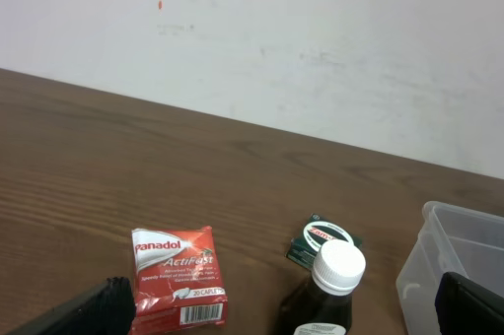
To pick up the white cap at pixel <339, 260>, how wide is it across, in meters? 0.029 m
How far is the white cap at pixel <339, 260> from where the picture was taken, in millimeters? 195 mm
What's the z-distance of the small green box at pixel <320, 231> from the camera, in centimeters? 34.8 cm
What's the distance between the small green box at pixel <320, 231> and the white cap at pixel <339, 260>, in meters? 0.154 m
